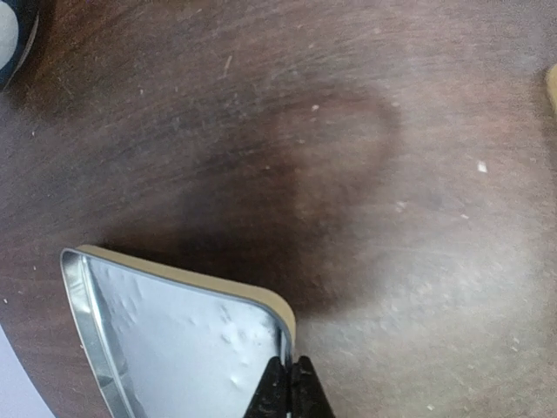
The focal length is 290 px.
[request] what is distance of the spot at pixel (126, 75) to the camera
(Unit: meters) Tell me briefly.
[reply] The depth is 0.110 m.
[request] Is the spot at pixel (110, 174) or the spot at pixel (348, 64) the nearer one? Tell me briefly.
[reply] The spot at pixel (348, 64) is closer to the camera.
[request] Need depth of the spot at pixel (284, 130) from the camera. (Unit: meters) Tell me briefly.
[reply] Its depth is about 0.107 m.
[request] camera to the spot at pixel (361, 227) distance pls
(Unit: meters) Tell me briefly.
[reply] Depth: 0.110 m.
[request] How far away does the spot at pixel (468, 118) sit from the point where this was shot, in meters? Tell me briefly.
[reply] Its depth is about 0.096 m.
